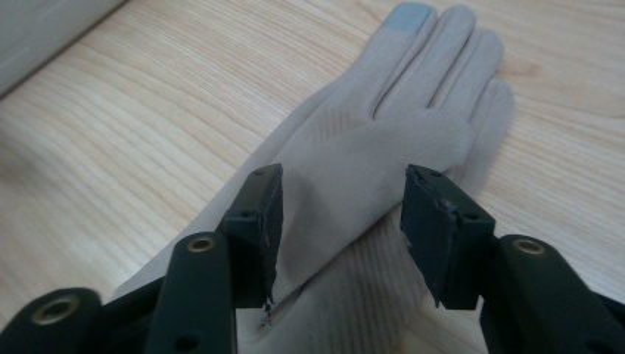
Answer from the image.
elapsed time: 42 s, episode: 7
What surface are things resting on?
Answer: A light wooden tabletop
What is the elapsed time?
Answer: 42 seconds
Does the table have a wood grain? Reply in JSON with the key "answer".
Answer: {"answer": "yes"}
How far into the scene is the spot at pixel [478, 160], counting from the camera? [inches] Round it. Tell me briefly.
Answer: It's about 5 inches away.
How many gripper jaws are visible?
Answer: There are two gripper jaws visible.
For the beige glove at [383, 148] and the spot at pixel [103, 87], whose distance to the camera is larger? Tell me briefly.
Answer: The more distant is the spot at pixel [103, 87].
